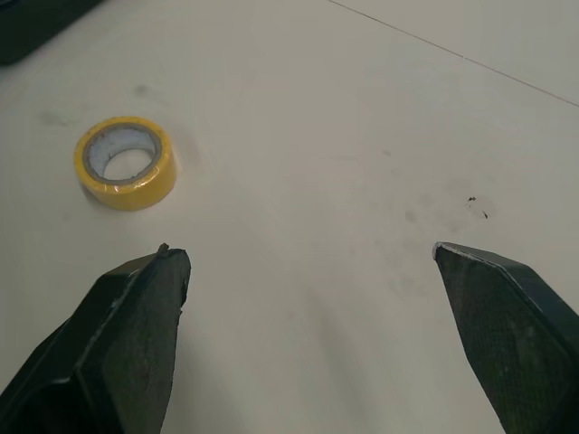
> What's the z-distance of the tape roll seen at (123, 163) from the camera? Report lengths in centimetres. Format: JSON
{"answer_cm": 19.1}
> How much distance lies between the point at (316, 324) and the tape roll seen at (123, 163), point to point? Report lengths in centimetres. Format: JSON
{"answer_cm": 13.1}
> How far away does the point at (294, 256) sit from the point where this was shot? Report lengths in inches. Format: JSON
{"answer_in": 7.0}
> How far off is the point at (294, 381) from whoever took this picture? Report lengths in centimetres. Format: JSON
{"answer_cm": 15.1}
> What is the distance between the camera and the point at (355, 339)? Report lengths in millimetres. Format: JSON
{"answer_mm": 160}
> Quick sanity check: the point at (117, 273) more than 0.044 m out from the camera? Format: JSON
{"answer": true}
